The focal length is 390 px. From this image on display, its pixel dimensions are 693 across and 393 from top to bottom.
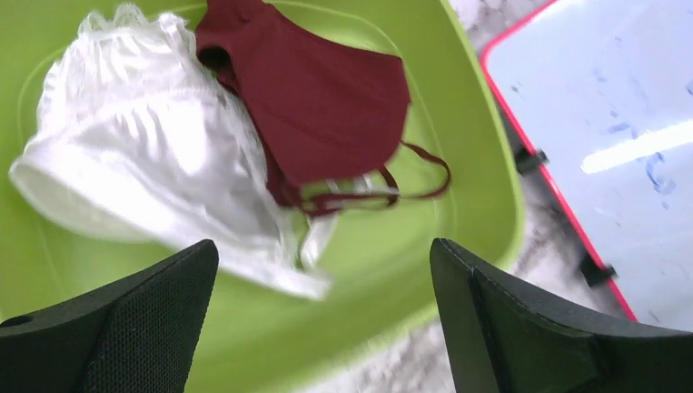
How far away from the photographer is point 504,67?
0.391 m

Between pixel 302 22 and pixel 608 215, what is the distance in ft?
1.193

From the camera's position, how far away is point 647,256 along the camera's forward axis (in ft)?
1.375

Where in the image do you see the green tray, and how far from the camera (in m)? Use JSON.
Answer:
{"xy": [490, 193], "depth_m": 0.342}

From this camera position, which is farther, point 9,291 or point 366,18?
point 366,18

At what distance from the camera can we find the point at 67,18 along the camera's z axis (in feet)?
0.771

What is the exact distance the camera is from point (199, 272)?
4.97 inches

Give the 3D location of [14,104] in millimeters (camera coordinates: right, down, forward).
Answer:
(-203, -57, 237)

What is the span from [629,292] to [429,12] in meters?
0.364

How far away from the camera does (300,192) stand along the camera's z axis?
0.274 metres

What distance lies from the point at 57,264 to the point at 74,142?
0.287ft

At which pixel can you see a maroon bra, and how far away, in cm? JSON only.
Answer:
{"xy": [326, 101], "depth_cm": 29.6}

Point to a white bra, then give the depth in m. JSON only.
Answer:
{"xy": [135, 184], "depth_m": 0.210}

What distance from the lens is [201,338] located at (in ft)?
0.927

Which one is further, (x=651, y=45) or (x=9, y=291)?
(x=651, y=45)

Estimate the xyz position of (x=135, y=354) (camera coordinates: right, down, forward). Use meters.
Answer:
(-0.048, 0.036, 0.087)

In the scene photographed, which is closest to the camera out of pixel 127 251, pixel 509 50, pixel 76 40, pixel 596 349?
pixel 596 349

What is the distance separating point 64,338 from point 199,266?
61 millimetres

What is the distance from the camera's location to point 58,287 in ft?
0.768

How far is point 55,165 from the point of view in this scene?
0.192m
